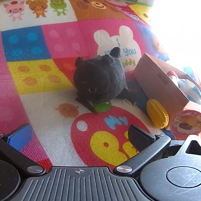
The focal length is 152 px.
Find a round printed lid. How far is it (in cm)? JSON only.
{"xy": [188, 122], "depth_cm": 21.6}
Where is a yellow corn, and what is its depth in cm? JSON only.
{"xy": [157, 116], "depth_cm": 22.7}
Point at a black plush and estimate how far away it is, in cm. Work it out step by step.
Pixel: (100, 79)
Edge pixels: (94, 56), (108, 102)
Size in pixels = √((108 − 94)² + (102 − 56)²) = 48 px
Physical size ≈ 6.9 cm
Distance from the camera = focal length × physical size / size in pixels = 152 × 6.9 / 48 = 21.8 cm
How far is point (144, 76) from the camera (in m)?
0.332
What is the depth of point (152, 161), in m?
0.069
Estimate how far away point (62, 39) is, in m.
0.347
